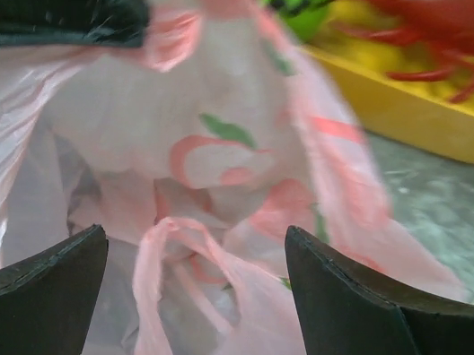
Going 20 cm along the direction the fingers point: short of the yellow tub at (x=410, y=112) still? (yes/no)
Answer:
no
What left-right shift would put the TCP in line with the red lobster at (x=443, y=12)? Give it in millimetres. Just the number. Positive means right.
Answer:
187
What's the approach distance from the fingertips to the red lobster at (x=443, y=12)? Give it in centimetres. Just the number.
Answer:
20
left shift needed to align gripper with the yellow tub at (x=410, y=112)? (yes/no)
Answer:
no
